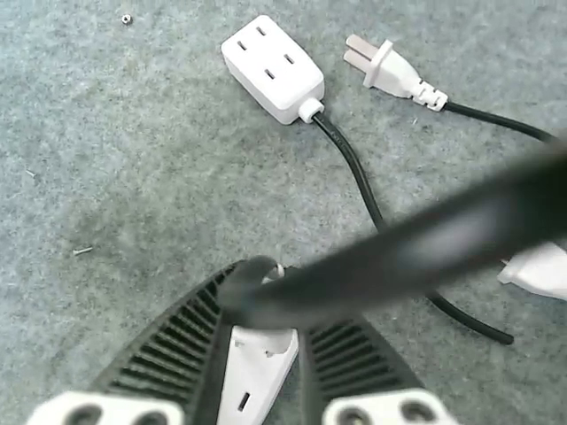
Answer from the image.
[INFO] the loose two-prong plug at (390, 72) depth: 20.9 cm.
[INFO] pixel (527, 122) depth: 20.0 cm.
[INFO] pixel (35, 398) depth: 19.5 cm.
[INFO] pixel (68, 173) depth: 26.1 cm.
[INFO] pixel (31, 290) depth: 22.6 cm.
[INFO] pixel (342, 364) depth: 8.8 cm.
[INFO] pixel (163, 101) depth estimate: 26.2 cm.
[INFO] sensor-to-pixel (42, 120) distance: 28.0 cm.
